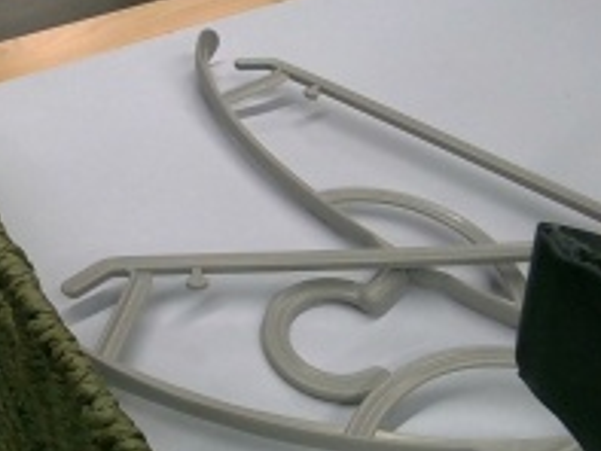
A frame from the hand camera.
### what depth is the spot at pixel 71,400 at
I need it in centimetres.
13.5 centimetres

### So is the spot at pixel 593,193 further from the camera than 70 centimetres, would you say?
No

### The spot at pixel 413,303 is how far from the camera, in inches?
12.8 inches

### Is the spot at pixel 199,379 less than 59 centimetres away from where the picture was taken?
Yes

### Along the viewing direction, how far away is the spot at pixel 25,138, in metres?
0.376 metres

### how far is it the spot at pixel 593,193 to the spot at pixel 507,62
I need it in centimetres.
15.2 centimetres

